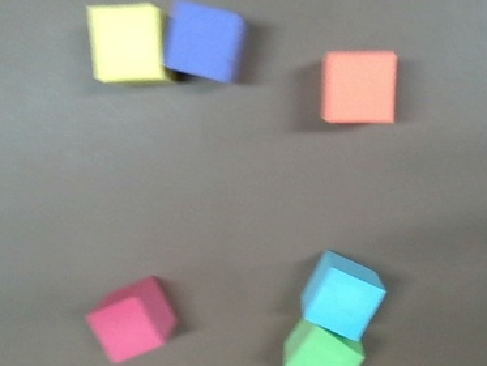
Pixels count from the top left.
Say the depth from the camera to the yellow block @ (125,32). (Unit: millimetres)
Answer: Roughly 444 millimeters from the viewpoint.
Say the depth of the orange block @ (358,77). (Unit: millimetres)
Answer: Roughly 443 millimeters from the viewpoint.
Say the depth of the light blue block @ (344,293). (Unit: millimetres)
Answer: Roughly 490 millimeters from the viewpoint.
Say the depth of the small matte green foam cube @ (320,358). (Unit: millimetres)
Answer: Roughly 505 millimeters from the viewpoint.
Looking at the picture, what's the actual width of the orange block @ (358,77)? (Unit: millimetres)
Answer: Around 64 millimeters, I'd say.
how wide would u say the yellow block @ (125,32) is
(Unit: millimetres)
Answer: The yellow block @ (125,32): about 64 millimeters.
